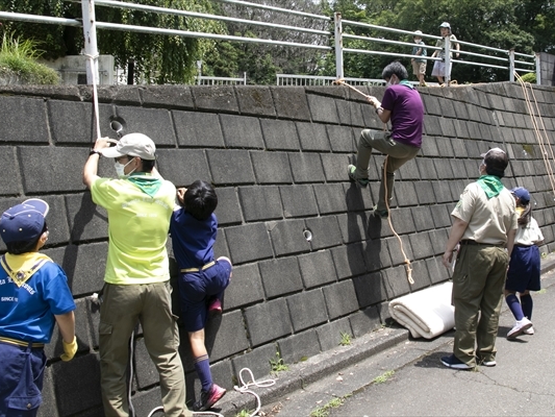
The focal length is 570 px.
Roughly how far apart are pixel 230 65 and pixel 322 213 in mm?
24189

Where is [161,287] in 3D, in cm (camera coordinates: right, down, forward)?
(-81, 55, 401)

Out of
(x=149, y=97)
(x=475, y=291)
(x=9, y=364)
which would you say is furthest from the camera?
(x=475, y=291)

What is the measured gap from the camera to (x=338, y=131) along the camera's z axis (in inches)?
281

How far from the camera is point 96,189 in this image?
3892 mm

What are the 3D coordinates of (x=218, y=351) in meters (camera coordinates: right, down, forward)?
(-0.51, 1.23, 4.95)

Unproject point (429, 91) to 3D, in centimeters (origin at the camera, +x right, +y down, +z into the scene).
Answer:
(252, -194, 947)

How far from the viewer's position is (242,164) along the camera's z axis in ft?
18.5

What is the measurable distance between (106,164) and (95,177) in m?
0.56

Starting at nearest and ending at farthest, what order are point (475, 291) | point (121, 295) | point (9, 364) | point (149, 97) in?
point (9, 364), point (121, 295), point (149, 97), point (475, 291)

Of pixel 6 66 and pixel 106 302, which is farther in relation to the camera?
pixel 6 66

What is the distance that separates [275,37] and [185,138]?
2925 cm

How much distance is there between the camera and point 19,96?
4029 millimetres

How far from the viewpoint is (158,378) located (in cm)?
446

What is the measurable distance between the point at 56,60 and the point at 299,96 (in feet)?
17.1

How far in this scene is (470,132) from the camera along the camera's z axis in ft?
34.1

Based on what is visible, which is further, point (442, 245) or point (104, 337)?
point (442, 245)

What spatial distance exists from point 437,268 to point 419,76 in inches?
189

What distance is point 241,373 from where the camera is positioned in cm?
507

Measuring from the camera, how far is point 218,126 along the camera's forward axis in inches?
215

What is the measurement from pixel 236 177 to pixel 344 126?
7.38 feet

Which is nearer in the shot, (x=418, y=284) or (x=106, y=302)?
(x=106, y=302)

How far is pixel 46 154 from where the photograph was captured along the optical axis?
4.10m
